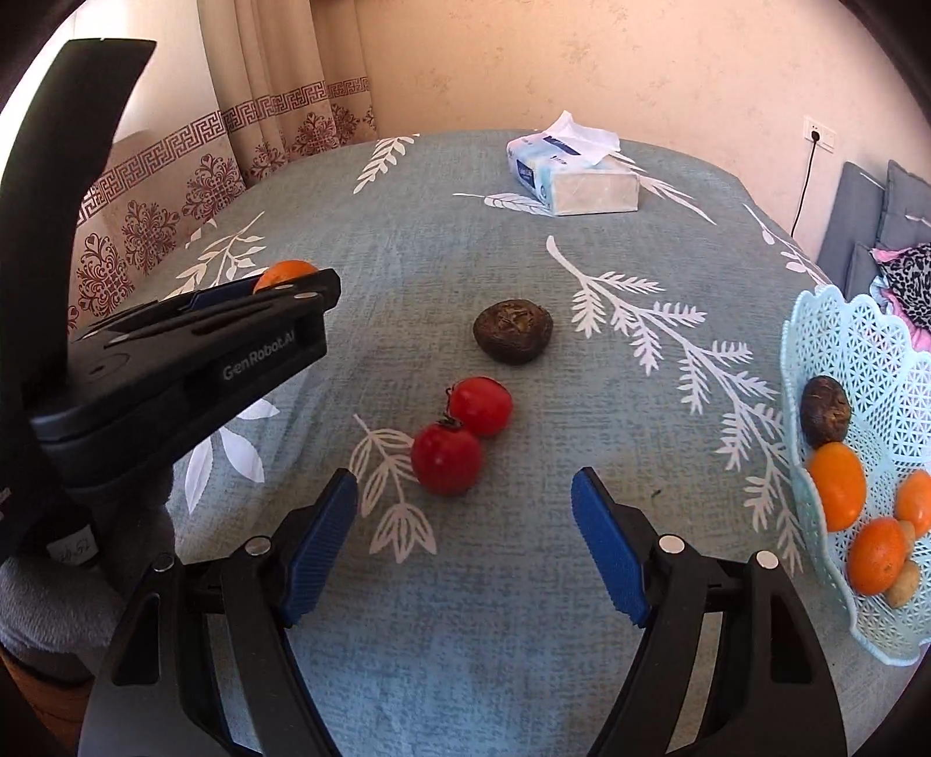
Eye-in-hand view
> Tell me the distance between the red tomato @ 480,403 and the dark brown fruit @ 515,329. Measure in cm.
4.7
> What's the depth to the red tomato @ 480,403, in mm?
150
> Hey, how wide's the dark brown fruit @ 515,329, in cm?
3.6
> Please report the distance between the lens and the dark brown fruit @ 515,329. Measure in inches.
6.9
